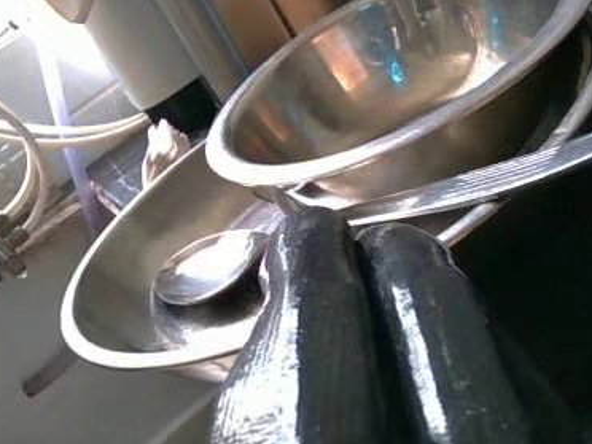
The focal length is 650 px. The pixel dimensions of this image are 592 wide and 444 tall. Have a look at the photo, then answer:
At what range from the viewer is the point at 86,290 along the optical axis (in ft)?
0.740

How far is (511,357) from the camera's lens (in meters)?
0.066

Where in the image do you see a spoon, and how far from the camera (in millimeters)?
(209,266), 225 millimeters

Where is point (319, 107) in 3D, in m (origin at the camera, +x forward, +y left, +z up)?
(0.240, -0.008, 0.043)

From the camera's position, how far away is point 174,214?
26.5 cm

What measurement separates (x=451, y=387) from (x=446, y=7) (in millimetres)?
177

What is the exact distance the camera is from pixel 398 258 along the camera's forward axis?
0.081 m

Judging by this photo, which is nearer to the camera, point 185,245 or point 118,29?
point 185,245

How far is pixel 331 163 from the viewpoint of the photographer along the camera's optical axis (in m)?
0.163

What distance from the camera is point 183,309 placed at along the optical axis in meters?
0.216

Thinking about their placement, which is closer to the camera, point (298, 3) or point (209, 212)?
point (209, 212)

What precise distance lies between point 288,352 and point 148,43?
0.409m

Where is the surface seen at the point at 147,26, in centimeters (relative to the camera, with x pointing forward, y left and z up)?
(43.0, 10.1, 13.3)

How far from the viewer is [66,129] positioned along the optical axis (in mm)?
474

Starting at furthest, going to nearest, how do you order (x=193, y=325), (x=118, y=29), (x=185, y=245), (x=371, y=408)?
(x=118, y=29) → (x=185, y=245) → (x=193, y=325) → (x=371, y=408)

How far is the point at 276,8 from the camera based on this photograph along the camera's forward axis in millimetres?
359

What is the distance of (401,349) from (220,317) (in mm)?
146

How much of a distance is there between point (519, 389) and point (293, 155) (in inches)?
7.03
